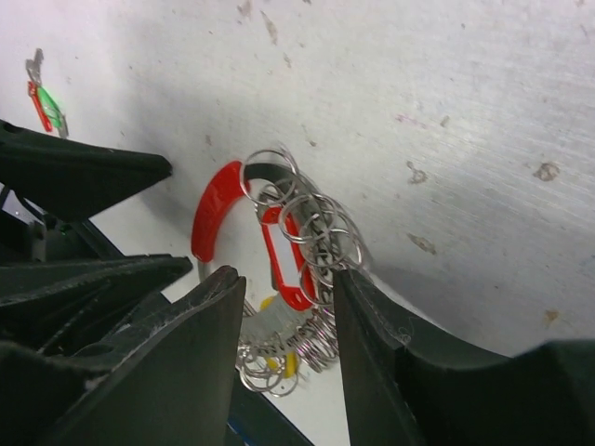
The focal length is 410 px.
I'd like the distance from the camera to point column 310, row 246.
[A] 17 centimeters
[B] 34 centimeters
A
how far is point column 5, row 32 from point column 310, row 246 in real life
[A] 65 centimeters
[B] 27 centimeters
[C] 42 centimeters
C
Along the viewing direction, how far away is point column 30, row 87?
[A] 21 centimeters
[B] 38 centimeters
B
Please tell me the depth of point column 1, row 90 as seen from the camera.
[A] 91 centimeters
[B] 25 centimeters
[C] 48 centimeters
C
